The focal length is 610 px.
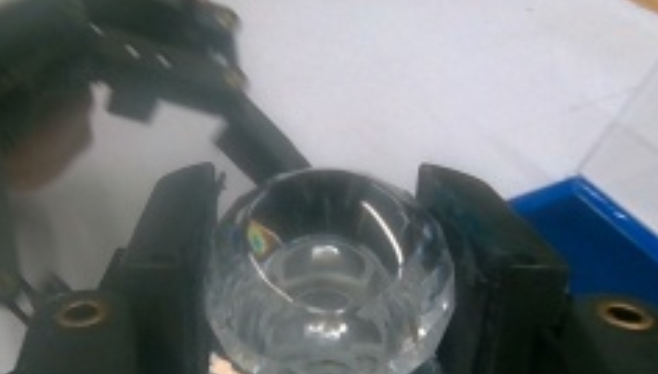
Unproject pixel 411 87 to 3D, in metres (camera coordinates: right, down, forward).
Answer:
(0.049, -0.060, 0.379)

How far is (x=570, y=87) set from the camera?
391 millimetres

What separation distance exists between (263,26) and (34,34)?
0.912ft

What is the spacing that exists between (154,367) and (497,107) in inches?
12.85

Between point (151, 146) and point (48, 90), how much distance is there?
0.145 m

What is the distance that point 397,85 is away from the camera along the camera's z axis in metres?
0.380

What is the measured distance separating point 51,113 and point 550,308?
0.162 metres

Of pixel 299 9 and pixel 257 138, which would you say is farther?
pixel 299 9

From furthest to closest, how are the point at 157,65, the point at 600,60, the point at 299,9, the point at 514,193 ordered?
1. the point at 299,9
2. the point at 600,60
3. the point at 514,193
4. the point at 157,65

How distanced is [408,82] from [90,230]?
0.213 meters

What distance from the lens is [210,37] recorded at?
0.196m

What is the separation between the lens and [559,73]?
1.324 feet

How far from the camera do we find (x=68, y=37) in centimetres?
16.7

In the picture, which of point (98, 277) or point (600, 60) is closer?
point (98, 277)

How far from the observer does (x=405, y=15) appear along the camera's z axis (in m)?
0.451

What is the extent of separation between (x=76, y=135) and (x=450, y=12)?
32.8 cm

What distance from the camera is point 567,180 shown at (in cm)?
29.7

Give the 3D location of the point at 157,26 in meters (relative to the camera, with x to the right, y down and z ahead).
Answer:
(-0.054, -0.050, 0.186)

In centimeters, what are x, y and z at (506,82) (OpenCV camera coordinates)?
(10.9, -6.5, 39.2)

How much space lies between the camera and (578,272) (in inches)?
10.09

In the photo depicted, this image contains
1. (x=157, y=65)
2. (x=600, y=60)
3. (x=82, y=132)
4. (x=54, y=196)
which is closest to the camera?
(x=157, y=65)

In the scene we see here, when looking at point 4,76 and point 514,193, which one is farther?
point 514,193

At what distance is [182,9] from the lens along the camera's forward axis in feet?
0.619
